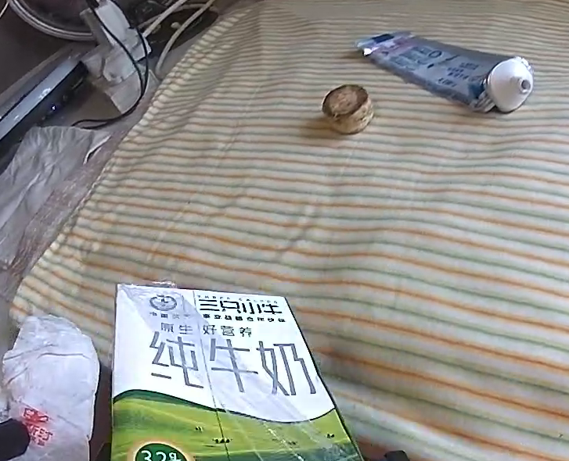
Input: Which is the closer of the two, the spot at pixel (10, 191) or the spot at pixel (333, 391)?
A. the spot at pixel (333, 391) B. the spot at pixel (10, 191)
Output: A
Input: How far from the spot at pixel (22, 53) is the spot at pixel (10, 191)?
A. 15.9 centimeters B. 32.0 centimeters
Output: B
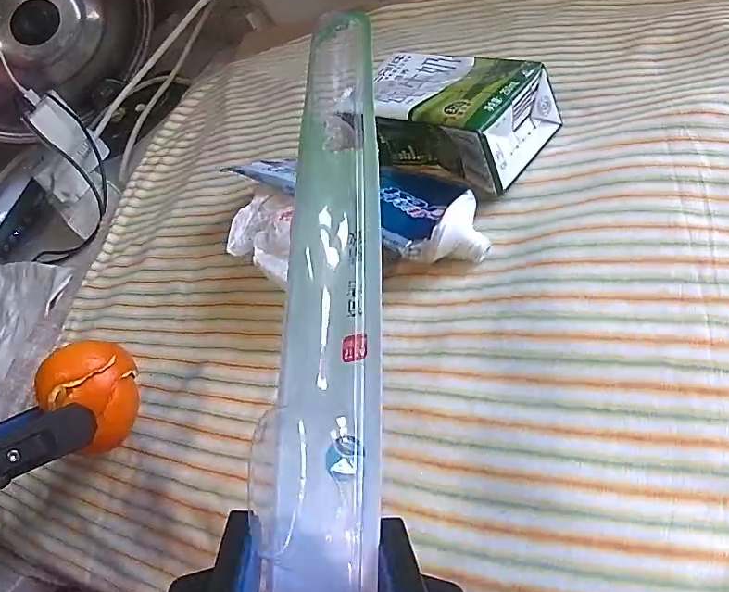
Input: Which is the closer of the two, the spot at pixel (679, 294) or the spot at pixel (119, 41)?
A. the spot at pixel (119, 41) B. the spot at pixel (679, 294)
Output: B
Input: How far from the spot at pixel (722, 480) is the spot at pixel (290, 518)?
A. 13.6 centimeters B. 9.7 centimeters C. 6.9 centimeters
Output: A
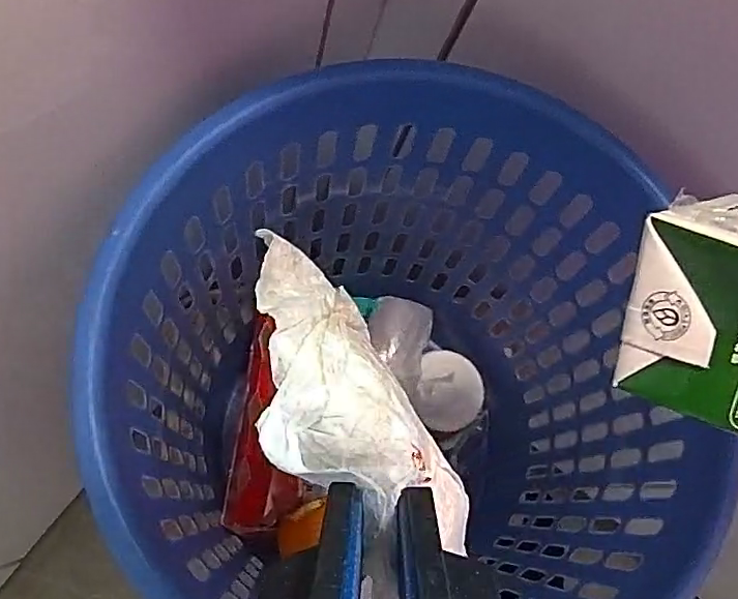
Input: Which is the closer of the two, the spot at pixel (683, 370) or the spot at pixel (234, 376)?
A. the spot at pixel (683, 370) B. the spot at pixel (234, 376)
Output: A
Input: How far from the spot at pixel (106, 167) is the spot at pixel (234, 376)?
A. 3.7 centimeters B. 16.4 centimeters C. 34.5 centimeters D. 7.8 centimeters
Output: B
